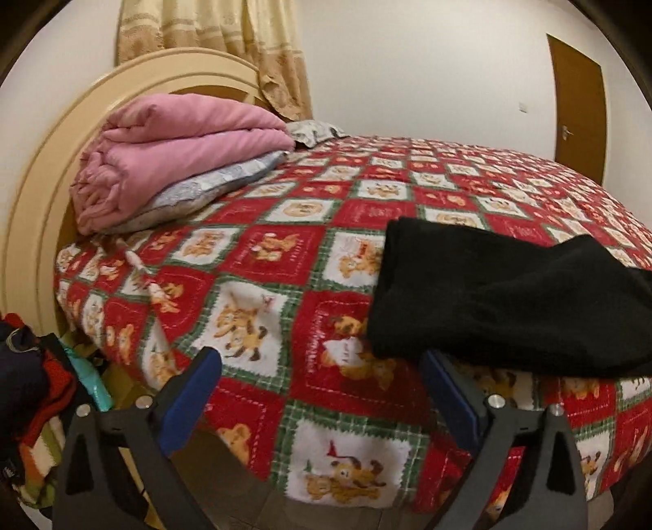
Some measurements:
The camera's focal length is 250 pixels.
Question: What's the depth to pixel (151,285) (centimetres)?
Answer: 20.8 cm

Question: Tell me which of pixel (510,351) and pixel (210,137) is more distant from the lens.
Answer: pixel (210,137)

Question: Locate the red patterned bedspread with one point.
Answer: (285,253)

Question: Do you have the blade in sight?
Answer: no

Question: How far does the camera sit from the folded pink blanket at (171,155) (centimetres)?
Answer: 30.6 cm

